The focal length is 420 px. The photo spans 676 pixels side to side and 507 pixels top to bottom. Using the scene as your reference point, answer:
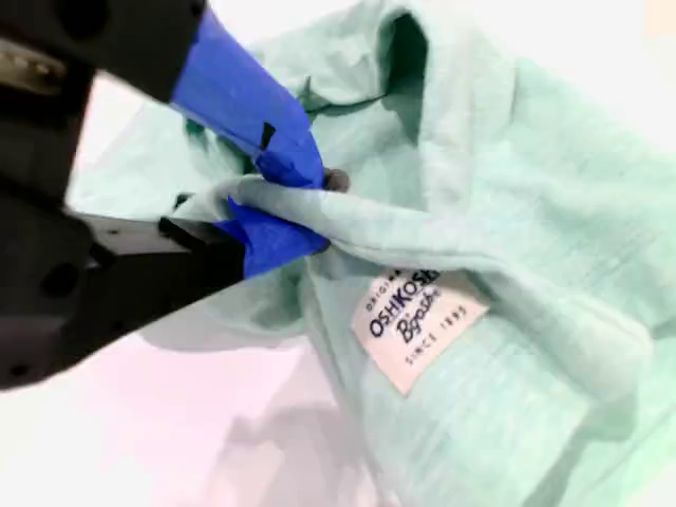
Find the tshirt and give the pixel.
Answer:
[496,243]

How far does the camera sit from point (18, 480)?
6.87 inches

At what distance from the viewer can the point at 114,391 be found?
0.554ft

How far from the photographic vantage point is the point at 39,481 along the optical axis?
16.7 cm

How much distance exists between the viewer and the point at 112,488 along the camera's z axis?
0.480 feet

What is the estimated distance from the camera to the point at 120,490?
0.474 feet

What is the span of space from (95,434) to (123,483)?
0.028 meters

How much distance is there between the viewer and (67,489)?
6.17 inches

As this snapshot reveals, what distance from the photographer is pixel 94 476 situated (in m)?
0.153

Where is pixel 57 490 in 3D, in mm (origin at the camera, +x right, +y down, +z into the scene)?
(-109, 89, 159)

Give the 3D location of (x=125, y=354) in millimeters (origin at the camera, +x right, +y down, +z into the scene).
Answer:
(-93, 41, 178)

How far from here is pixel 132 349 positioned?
0.580 ft
